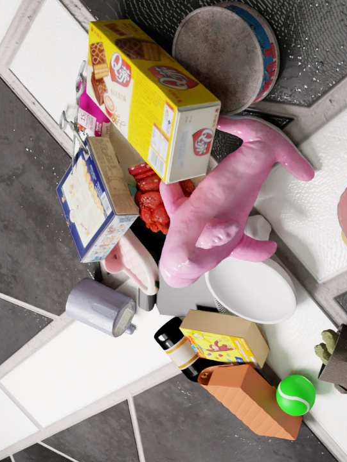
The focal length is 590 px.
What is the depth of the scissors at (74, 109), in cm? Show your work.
Opposite edges: (81, 61), (74, 159)
Physical size across the view ≈ 14.9 cm
Apparent size = √((81 - 74)² + (159 - 61)²) = 98 px
Distance = focal length × physical size / apparent size = 590 × 14.9 / 98 = 89.7 cm
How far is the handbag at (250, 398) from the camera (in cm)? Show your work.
Opposite edges: (213, 366), (295, 439)
Physical size across the view ≈ 19.4 cm
Apparent size = √((295 - 213)² + (439 - 366)²) = 110 px
Distance = focal length × physical size / apparent size = 590 × 19.4 / 110 = 104.1 cm
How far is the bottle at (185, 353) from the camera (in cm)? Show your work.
Opposite edges: (162, 325), (203, 370)
Physical size across the view ≈ 11.1 cm
Apparent size = √((203 - 162)² + (370 - 325)²) = 61 px
Distance = focal length × physical size / apparent size = 590 × 11.1 / 61 = 107.4 cm
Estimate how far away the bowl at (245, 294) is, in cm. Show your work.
Opposite edges: (209, 290), (295, 290)
Physical size across the view ≈ 13.1 cm
Apparent size = 295 - 209 = 86 px
Distance = focal length × physical size / apparent size = 590 × 13.1 / 86 = 89.9 cm
